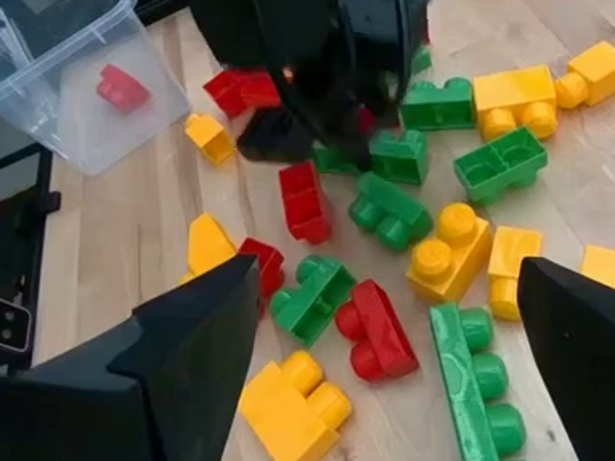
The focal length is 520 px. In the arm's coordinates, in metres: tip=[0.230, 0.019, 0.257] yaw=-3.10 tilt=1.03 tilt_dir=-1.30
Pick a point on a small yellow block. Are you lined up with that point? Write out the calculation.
Small yellow block: at (609, 265)
Going straight down, the gripper lands at: (517, 454)
Gap right in the image: about 0.077 m
Gap up in the image: about 0.103 m
Image right, in the arm's axes = (cos(yaw), sin(yaw)) = (cos(-3.10), sin(-3.10)) = (-0.999, -0.042)
Image up, in the arm's axes = (-sin(yaw), cos(yaw)) = (0.042, -0.999)
Move = gap right * image right + gap up * image up = 0.077 * (-0.999, -0.042) + 0.103 * (0.042, -0.999) = (-0.073, -0.106) m
Target = tip + move = (0.230, 0.019) + (-0.073, -0.106) = (0.157, -0.087) m
Length of the move = sqrt((-0.073)^2 + (-0.106)^2) = 0.129 m
Lined up (within 0.02 m)? 0.129 >= 0.02, so no
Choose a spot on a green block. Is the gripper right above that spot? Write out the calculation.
Green block: at (501, 164)
Going straight down, the gripper lands at: (517, 454)
Gap right in the image: about 0.026 m (measured parallel to the ground, though from here the point appears left of the landing spot)
Gap up in the image: about 0.191 m
Image right, in the arm's axes = (cos(yaw), sin(yaw)) = (cos(-3.10), sin(-3.10)) = (-0.999, -0.042)
Image up, in the arm's axes = (-sin(yaw), cos(yaw)) = (0.042, -0.999)
Move = gap right * image right + gap up * image up = 0.026 * (-0.999, -0.042) + 0.191 * (0.042, -0.999) = (-0.018, -0.192) m
Target = tip + move = (0.230, 0.019) + (-0.018, -0.192) = (0.212, -0.173) m
Length of the move = sqrt((-0.018)^2 + (-0.192)^2) = 0.193 m
Lined up (within 0.02 m)? 0.193 >= 0.02, so no
